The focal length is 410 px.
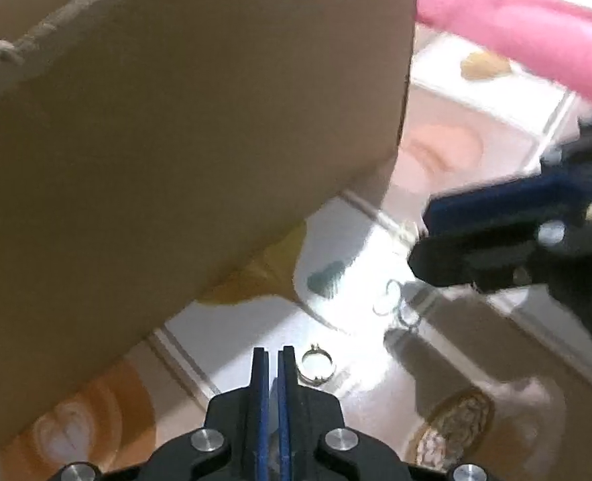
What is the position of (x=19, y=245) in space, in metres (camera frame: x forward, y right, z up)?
(0.080, -0.064, -0.001)

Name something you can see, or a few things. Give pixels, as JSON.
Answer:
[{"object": "ring", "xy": [314, 364]}]

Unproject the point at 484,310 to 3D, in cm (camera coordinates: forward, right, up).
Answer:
(14.0, 7.0, -2.5)

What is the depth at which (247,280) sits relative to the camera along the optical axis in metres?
0.152

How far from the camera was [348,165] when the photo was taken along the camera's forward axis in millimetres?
168

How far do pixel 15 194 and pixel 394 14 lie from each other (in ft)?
0.434

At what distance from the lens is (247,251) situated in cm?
15.3

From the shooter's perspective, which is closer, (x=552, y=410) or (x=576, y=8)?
(x=552, y=410)

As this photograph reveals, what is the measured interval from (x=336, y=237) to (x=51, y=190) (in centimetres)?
10.9

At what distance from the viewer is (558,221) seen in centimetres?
8.8

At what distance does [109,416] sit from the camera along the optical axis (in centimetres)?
11.8

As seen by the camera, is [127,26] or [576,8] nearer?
[127,26]

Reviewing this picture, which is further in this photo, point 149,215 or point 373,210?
point 373,210

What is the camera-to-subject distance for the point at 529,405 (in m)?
0.116

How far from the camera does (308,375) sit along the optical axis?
5.06 inches

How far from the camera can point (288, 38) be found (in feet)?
0.342

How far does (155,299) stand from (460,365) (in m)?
0.105

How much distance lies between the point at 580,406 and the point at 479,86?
0.183m
